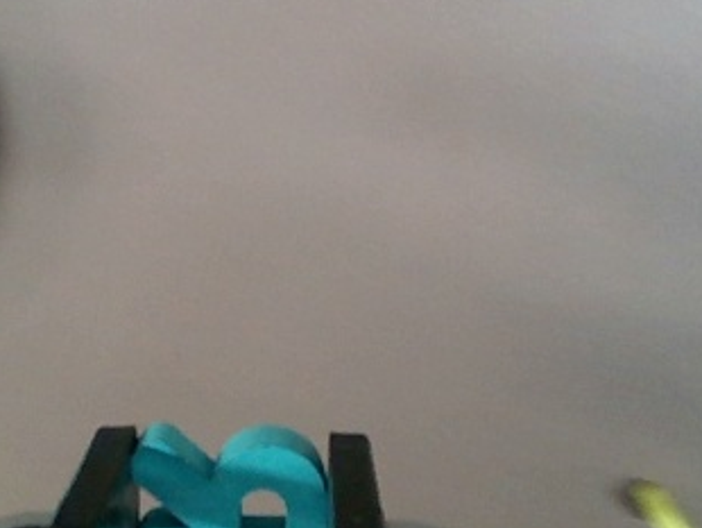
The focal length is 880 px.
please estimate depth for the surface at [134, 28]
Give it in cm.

Its depth is about 34 cm.

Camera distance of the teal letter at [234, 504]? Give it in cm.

Its depth is about 15 cm.

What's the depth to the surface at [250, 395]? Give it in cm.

Roughly 40 cm from the viewpoint.

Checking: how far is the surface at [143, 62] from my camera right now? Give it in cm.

The surface at [143, 62] sits about 34 cm away.

